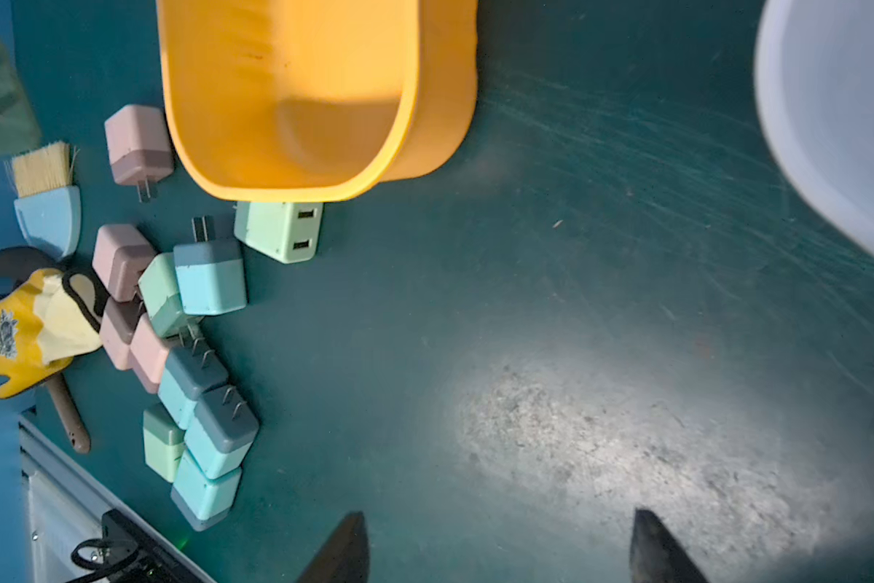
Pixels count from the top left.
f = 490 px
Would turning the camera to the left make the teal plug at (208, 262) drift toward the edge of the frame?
no

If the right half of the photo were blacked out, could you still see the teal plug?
yes

